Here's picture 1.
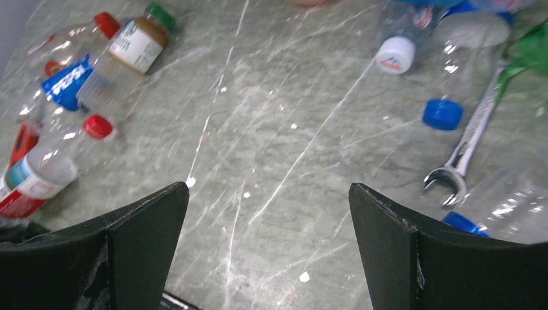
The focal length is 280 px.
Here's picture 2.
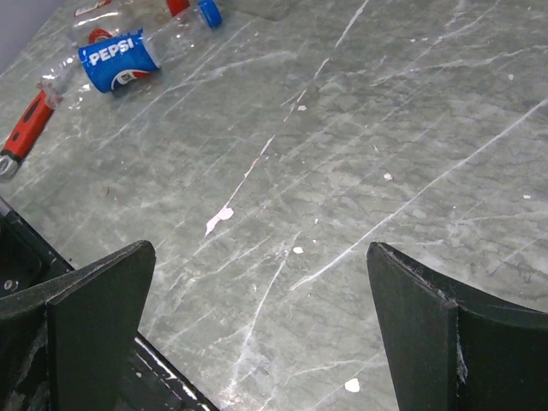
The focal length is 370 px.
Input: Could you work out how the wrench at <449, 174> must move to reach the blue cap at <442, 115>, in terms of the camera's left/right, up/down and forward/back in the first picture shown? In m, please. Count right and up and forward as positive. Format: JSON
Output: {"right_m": -0.014, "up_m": 0.052, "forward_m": -0.012}
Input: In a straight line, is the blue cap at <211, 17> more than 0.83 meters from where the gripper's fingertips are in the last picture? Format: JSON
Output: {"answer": false}
